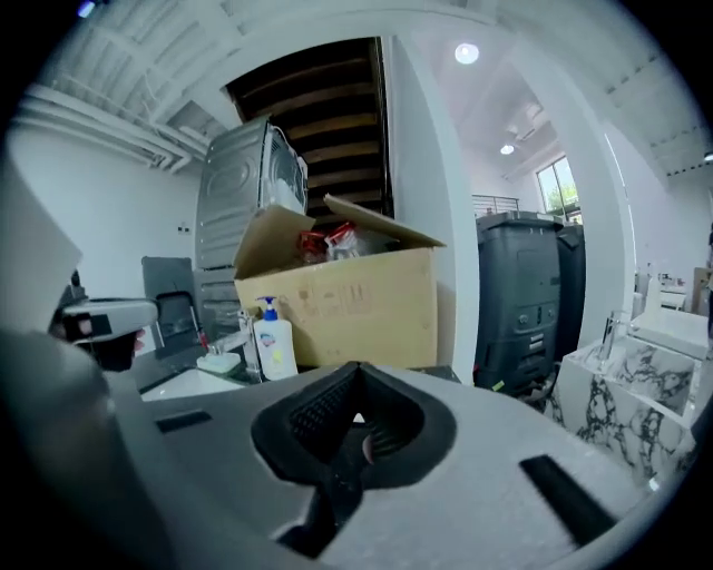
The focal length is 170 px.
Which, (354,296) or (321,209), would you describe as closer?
(354,296)

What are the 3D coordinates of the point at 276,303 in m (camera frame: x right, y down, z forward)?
(-0.202, 0.057, 0.388)

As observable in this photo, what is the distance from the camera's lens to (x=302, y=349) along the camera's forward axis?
1.326 ft

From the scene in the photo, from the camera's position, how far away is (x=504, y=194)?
12.816 ft

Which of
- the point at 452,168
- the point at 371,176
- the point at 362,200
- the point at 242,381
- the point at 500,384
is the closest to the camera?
the point at 242,381

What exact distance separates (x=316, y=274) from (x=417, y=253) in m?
0.211

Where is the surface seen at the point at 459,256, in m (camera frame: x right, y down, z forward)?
(0.354, -0.083, 0.534)

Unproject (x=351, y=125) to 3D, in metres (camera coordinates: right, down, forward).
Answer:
(-0.065, -1.390, 1.182)

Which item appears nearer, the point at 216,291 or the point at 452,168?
the point at 452,168

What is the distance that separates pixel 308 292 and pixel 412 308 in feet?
0.760

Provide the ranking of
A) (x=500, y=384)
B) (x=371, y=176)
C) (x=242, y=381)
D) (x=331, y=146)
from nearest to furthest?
(x=242, y=381), (x=500, y=384), (x=331, y=146), (x=371, y=176)

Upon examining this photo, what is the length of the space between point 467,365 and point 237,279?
2.875 ft

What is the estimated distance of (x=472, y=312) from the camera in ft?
1.772

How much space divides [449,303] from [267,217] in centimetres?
68.8

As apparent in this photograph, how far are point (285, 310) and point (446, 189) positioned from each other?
2.173 ft

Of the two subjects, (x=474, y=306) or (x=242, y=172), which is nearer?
(x=474, y=306)

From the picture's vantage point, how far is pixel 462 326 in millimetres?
548

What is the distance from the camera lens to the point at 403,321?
1.154 feet

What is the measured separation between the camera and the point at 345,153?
4.688 feet

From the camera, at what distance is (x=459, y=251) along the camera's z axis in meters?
0.533

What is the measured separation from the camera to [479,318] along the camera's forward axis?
69.7 cm

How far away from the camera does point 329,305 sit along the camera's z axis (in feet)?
1.193

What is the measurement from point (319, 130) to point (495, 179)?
18.501ft
